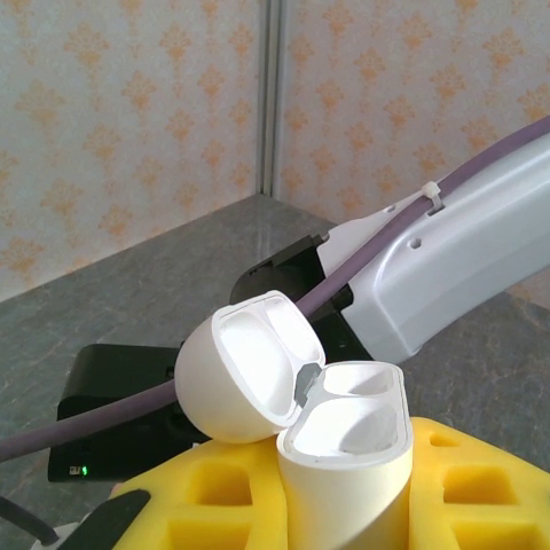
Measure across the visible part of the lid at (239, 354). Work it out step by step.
Physical span ≈ 2.1 cm
Opposite edges: (215, 313), (282, 429)
Apparent span = √((282 − 215)² + (429 − 313)²) = 134 px
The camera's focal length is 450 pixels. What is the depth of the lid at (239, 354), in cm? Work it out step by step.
Distance = focal length × physical span ÷ apparent span = 450 × 2.1 ÷ 134 = 7.1 cm
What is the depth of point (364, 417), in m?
0.072
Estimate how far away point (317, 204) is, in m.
0.945
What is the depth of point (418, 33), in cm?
70.3
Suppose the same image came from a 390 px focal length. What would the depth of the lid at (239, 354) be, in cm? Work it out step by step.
Distance = focal length × physical span ÷ apparent span = 390 × 2.1 ÷ 134 = 6.1 cm
